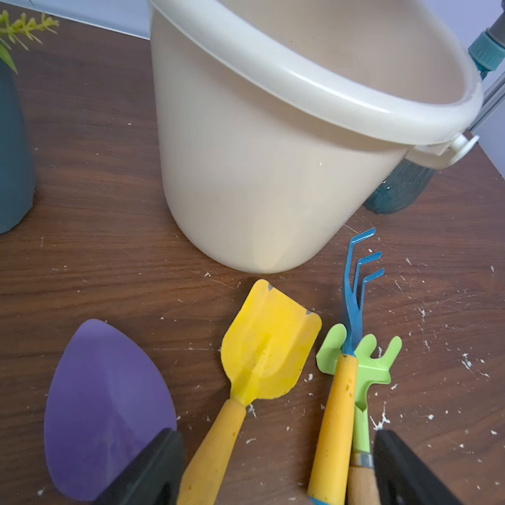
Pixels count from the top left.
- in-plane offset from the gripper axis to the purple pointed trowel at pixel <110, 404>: 10.9cm left and 7.1cm down
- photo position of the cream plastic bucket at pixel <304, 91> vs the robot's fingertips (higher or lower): higher
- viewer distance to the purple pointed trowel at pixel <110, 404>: 18.9cm
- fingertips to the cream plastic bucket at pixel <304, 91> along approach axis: 6.2cm
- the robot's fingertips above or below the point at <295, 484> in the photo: above
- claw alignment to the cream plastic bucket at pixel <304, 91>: 1.1cm right and 9.6cm up
